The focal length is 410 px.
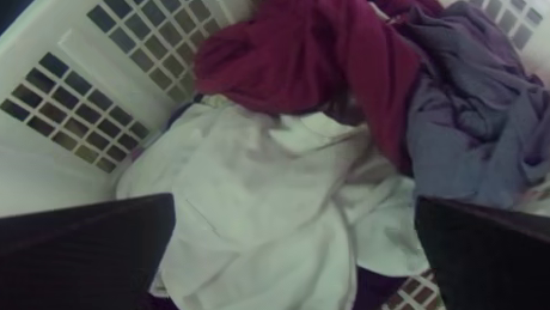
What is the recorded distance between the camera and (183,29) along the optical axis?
427mm

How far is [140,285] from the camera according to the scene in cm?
9.4

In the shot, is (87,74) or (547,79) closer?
(547,79)

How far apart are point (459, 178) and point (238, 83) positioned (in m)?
0.236

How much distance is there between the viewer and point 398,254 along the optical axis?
366mm

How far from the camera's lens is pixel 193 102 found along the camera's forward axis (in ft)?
1.603

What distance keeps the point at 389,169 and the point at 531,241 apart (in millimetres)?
353

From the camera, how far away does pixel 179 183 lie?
1.317 ft

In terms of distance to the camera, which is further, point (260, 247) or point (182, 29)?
point (182, 29)

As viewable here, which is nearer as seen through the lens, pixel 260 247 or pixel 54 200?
pixel 260 247

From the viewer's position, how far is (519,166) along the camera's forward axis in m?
0.273

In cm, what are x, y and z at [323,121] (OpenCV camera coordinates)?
(4.7, -3.3, 40.2)

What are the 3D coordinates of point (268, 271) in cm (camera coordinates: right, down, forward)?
(-0.6, 10.6, 36.5)

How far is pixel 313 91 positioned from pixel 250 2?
0.480ft

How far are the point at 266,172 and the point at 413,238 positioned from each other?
0.152 metres

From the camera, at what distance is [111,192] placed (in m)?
0.500

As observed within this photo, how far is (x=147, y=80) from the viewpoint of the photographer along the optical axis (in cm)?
44.3
